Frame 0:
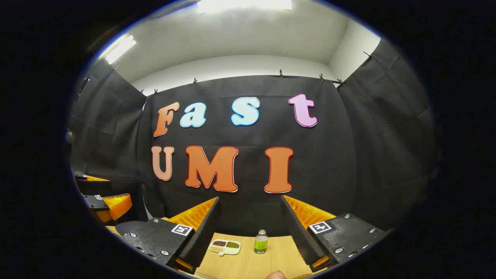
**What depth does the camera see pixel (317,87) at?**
80.2 cm

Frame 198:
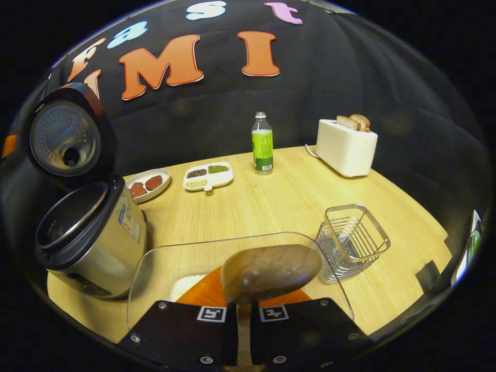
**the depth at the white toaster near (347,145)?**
38.0 cm

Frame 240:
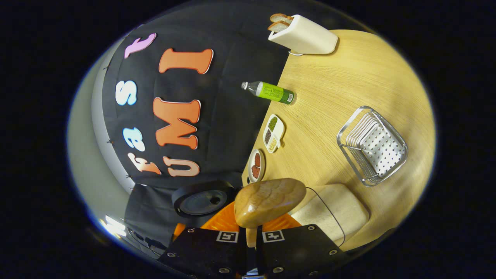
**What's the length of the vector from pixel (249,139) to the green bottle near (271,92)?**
45.8 cm

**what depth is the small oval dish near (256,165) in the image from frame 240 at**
67.8 cm

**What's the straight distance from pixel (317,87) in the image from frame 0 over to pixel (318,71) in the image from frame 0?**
117.5 cm

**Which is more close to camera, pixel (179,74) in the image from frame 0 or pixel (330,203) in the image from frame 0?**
pixel (330,203) in the image from frame 0

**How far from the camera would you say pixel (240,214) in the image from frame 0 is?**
60.6 cm

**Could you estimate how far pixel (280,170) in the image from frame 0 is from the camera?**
64.7 cm

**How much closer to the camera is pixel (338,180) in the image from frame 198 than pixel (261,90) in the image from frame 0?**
37.5 cm

